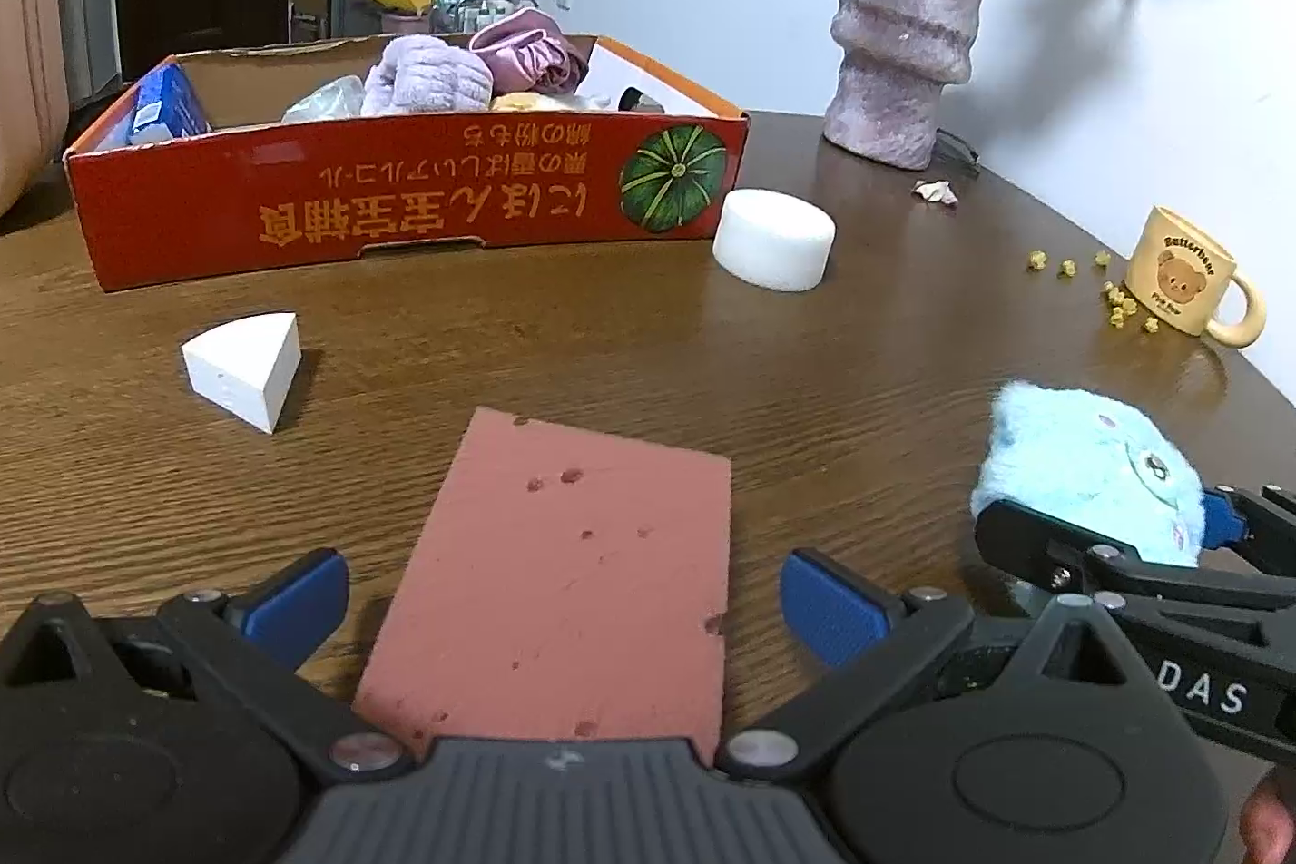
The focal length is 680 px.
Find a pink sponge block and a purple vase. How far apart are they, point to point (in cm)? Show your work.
Pink sponge block: at (579, 581), depth ≈ 14.2 cm
Purple vase: at (906, 45), depth ≈ 46.2 cm
Gap across the image ≈ 42.9 cm
Depth gap = 46.2 - 14.2 = 32.0 cm
Total distance = √(gap across the image² + depth gap²) = √(42.9² + 32.0²) = 53.5 cm
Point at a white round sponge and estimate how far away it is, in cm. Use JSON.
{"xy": [773, 240], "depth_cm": 30.7}
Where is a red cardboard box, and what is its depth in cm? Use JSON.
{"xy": [407, 202], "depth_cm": 29.0}
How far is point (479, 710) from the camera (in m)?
0.116
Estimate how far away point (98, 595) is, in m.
0.151
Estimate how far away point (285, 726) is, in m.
0.062
